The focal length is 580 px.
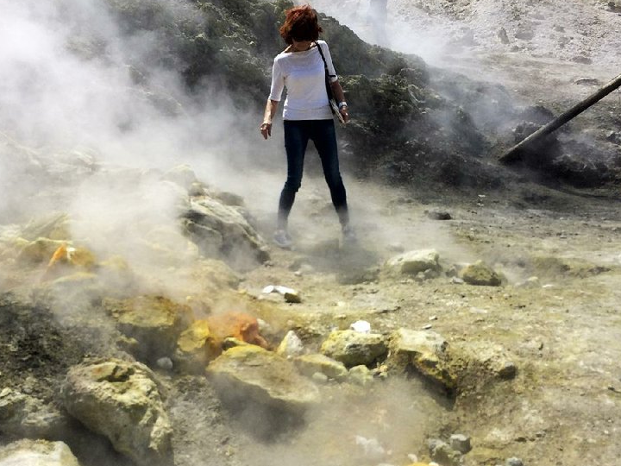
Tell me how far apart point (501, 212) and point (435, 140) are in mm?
1535

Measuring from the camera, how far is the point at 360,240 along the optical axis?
431 centimetres

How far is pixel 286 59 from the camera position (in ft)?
11.9

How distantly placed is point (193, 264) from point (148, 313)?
85cm

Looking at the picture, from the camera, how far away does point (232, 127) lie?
6.02 meters

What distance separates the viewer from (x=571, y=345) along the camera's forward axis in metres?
2.52

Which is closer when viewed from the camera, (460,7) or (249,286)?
(249,286)

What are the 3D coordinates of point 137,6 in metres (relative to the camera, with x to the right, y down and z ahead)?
(-1.90, -2.48, 6.28)

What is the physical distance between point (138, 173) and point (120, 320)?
186 centimetres

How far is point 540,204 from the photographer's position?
19.3 feet

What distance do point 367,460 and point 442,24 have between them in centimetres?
1344

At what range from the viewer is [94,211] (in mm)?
3409

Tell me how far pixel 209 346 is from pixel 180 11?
521 centimetres

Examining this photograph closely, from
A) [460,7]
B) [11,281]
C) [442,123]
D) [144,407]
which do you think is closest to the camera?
[144,407]

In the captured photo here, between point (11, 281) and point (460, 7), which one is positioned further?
point (460, 7)

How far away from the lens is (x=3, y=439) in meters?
1.86

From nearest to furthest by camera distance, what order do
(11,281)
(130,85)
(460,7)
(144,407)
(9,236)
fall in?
1. (144,407)
2. (11,281)
3. (9,236)
4. (130,85)
5. (460,7)

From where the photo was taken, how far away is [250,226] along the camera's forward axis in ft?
13.6

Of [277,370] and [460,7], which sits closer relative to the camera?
[277,370]

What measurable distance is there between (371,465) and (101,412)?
947mm

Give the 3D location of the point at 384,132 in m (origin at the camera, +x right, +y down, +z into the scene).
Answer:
(0.85, -1.16, 6.67)

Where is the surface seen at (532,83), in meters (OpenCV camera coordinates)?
(3.76, -2.54, 9.85)

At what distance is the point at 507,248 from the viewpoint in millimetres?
4162
